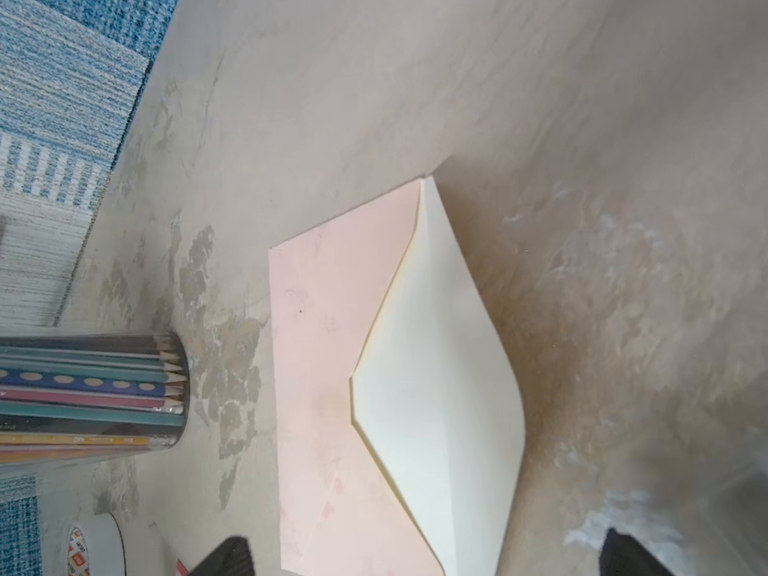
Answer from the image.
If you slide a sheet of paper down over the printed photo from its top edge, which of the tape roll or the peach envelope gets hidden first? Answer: The peach envelope.
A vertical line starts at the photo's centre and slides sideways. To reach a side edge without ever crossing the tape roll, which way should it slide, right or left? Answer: Right.
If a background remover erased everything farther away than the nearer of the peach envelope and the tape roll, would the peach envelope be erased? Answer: No.
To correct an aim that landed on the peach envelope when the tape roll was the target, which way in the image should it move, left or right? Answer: Left.
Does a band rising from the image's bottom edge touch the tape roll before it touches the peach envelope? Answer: Yes.
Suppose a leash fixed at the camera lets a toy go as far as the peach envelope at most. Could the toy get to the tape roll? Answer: No.
